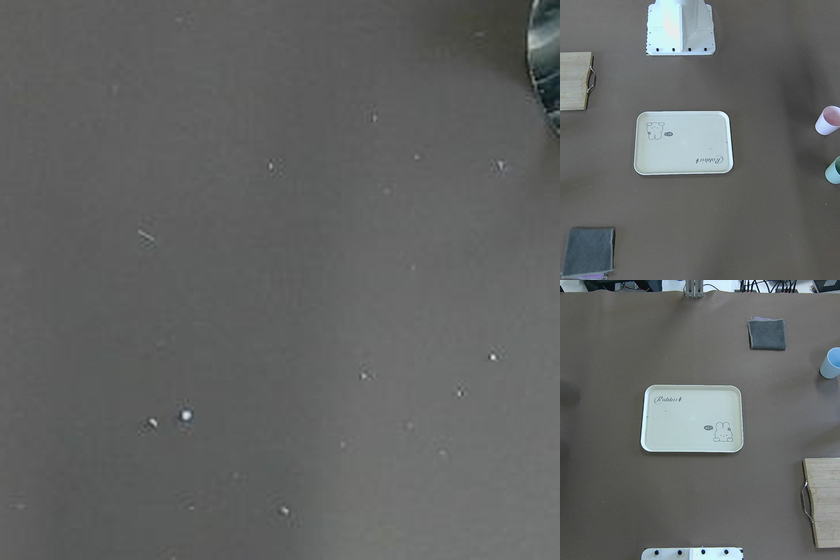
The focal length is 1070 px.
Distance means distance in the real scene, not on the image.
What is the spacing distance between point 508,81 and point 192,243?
117 mm

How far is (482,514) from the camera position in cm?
34.3

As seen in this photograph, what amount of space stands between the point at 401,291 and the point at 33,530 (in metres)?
0.146

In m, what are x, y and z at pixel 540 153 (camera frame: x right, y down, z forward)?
(0.085, -0.042, 0.344)

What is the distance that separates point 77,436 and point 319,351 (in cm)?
8.5

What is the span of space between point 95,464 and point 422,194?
140mm

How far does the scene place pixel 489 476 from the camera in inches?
13.50

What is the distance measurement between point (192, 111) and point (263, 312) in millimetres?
70

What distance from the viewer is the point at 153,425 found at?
0.359 meters

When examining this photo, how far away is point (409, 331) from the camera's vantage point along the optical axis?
0.348 m

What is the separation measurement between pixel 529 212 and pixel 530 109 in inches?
1.34

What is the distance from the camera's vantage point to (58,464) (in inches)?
14.30

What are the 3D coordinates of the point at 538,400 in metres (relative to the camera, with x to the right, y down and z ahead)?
(0.084, 0.039, 0.341)

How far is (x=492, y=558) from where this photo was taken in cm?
34.2

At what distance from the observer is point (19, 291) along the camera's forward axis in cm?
36.7

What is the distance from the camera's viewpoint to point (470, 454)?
1.128ft

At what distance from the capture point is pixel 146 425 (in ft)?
1.179

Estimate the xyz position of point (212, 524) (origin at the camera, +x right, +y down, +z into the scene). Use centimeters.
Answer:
(-2.2, 8.1, 35.5)
